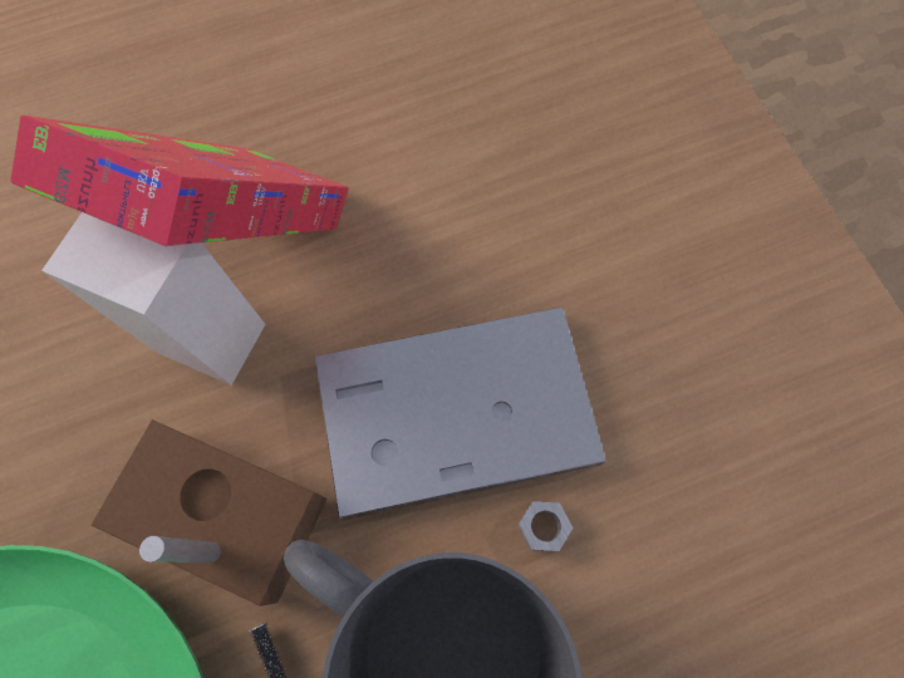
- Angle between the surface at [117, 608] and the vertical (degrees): 65 deg
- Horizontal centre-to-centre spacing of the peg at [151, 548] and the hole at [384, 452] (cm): 8cm
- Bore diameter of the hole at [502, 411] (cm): 1cm
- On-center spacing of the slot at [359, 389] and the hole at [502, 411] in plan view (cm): 6cm
